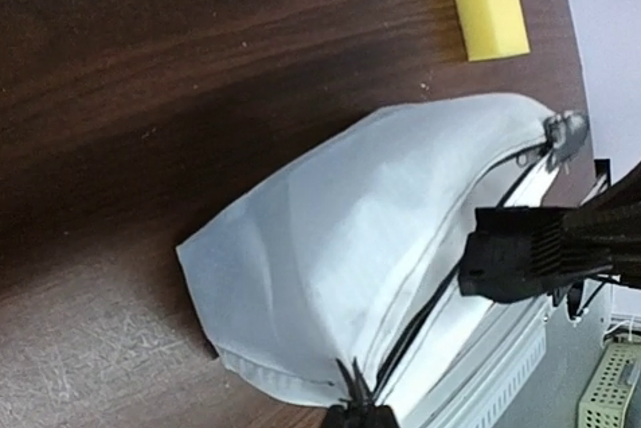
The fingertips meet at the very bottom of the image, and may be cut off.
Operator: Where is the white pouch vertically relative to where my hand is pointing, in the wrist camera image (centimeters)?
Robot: Up: 1.4 centimetres
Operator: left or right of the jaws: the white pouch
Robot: Left
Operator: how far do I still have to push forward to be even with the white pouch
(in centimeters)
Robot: 4.2 centimetres
